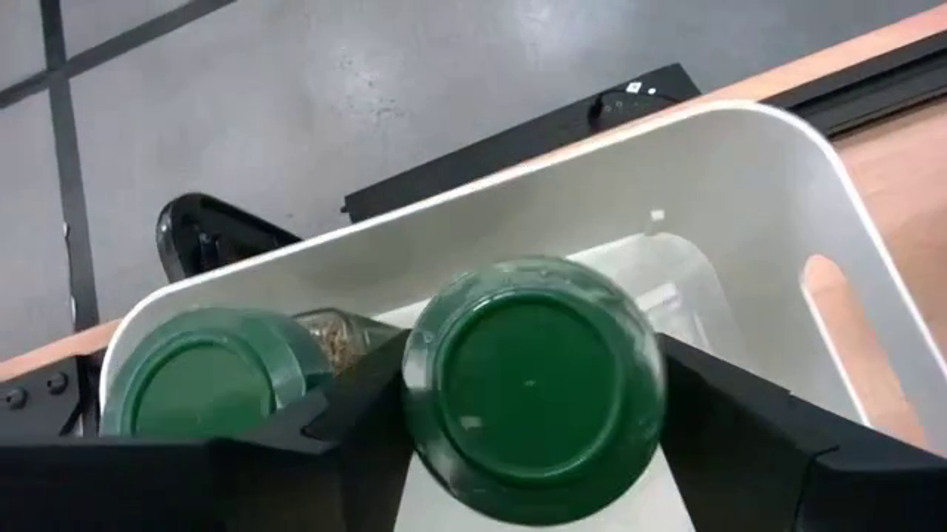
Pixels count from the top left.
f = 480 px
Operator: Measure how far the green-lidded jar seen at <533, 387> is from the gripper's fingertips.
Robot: 3.2cm
